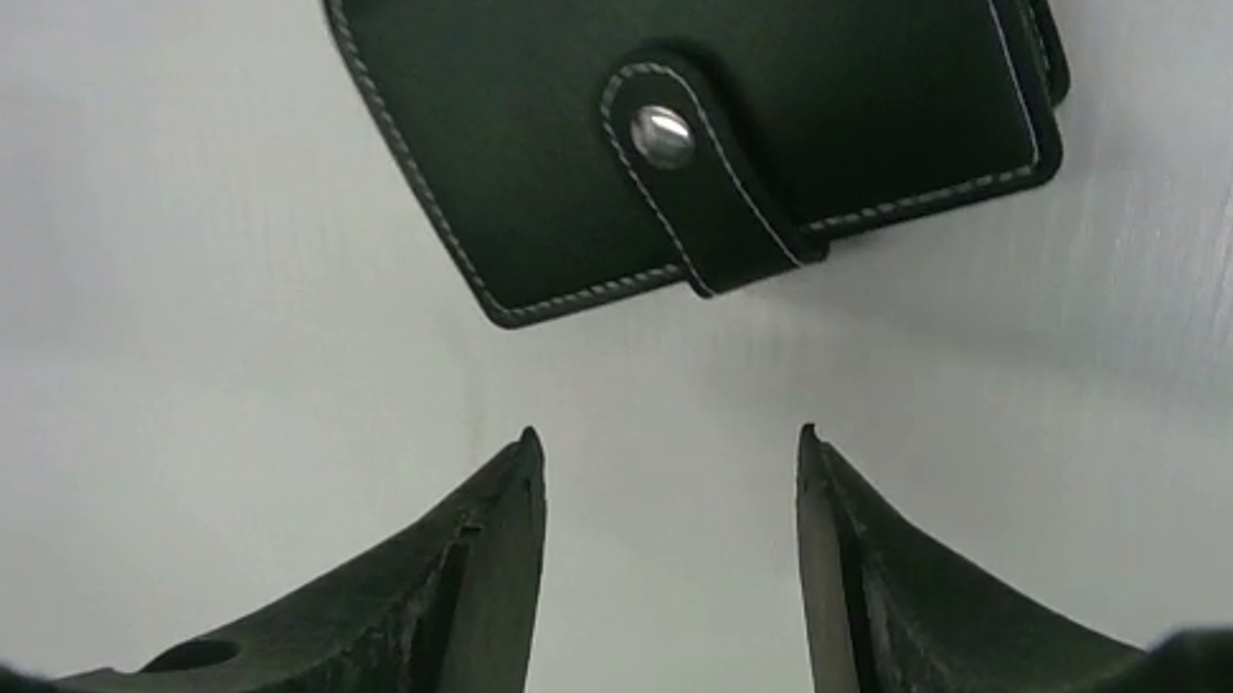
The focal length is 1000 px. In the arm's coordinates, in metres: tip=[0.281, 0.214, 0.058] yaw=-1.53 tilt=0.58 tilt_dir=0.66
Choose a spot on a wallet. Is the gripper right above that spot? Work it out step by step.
Wallet: at (706, 24)
Spot straight below the gripper: (760, 350)
Error right in the image ≈ -0.002 m
Error up in the image ≈ 0.061 m
Image right, in the arm's axes = (cos(yaw), sin(yaw)) = (cos(-1.53), sin(-1.53)) = (0.041, -0.999)
Image up, in the arm's axes = (-sin(yaw), cos(yaw)) = (0.999, 0.041)
Move = error right × image right + error up × image up = -0.002 × (0.041, -0.999) + 0.061 × (0.999, 0.041) = (0.061, 0.004) m
New position = tip + move = (0.281, 0.214) + (0.061, 0.004) = (0.342, 0.218) m
Distance to move = √(0.061² + 0.004²) = 0.061 m
Lined up (within 0.02 m)? 0.061 ≥ 0.02, so no
